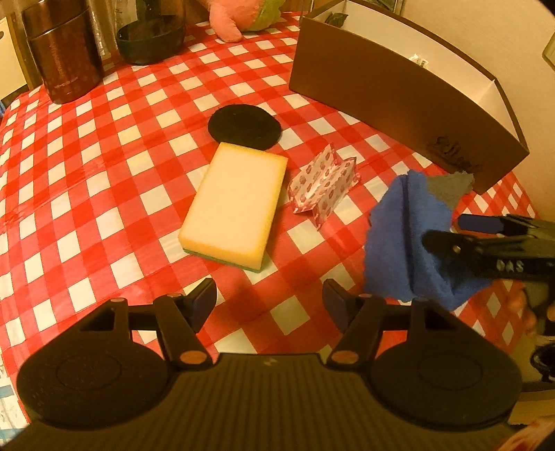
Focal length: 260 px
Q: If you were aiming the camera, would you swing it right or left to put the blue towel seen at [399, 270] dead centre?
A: Right.
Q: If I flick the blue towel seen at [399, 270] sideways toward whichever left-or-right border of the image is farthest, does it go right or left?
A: Left.
